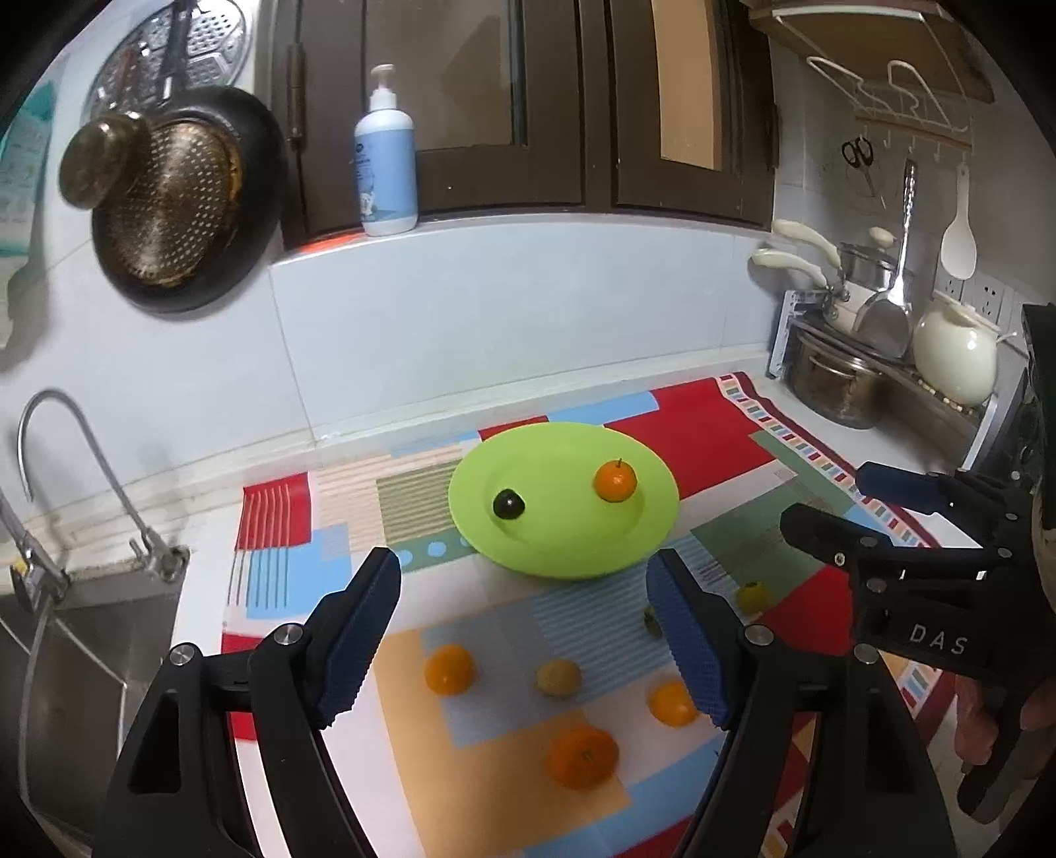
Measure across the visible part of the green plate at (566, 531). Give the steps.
Actual span ≈ 21.6 cm
Edges: (449, 500), (678, 500)
Apparent span = 678 − 449 = 229 px
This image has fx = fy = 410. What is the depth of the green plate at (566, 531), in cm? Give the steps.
Depth = focal length × actual span ÷ apparent span = 410 × 21.6 ÷ 229 = 38.7 cm
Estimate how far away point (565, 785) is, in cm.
17.0
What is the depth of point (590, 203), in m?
0.448
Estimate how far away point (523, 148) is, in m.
0.383
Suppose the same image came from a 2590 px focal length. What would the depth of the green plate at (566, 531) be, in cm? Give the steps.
Depth = focal length × actual span ÷ apparent span = 2590 × 21.6 ÷ 229 = 244.3 cm
